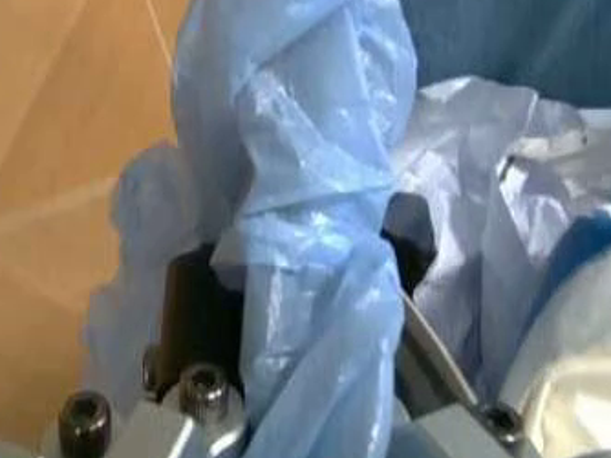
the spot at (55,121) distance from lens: 48.5cm.
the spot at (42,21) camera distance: 51.3cm.
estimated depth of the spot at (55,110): 48.9cm.
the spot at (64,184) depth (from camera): 46.8cm.
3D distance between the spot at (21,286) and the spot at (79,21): 20.5cm.
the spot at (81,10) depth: 53.2cm.
